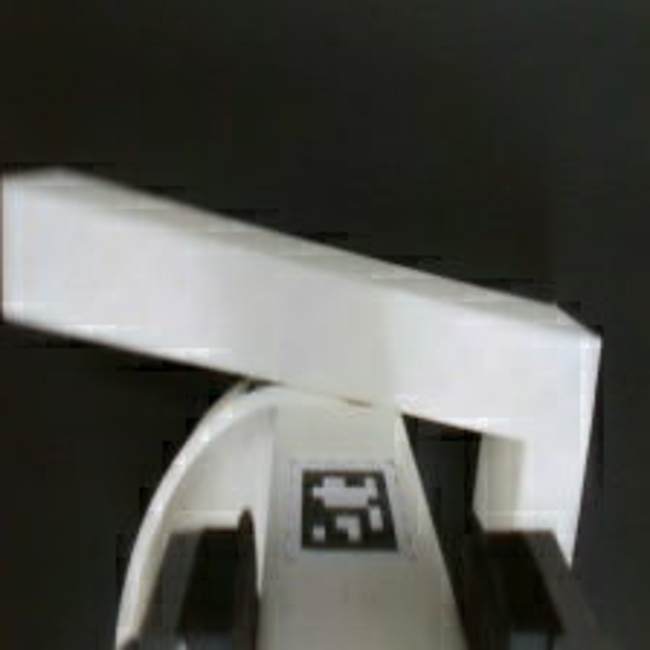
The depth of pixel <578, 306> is 17 centimetres.
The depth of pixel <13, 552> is 17 centimetres.
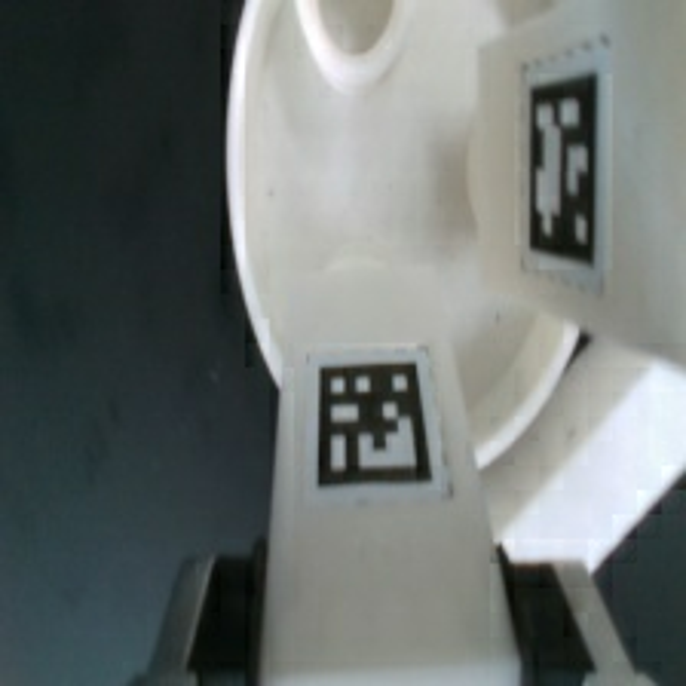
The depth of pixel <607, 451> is 13 centimetres.
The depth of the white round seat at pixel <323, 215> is 15 centimetres.
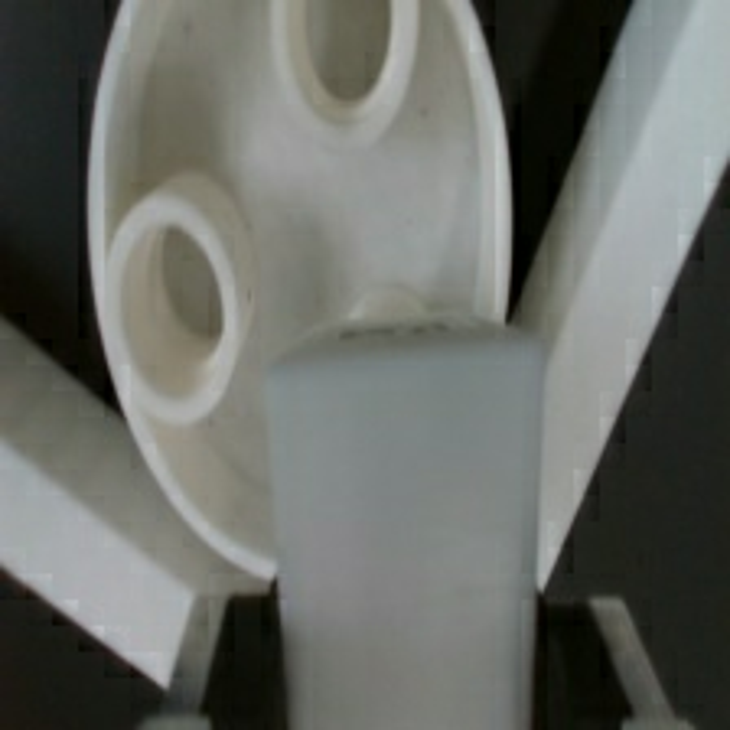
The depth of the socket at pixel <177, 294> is 15 centimetres.
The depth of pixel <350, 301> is 15 centimetres.
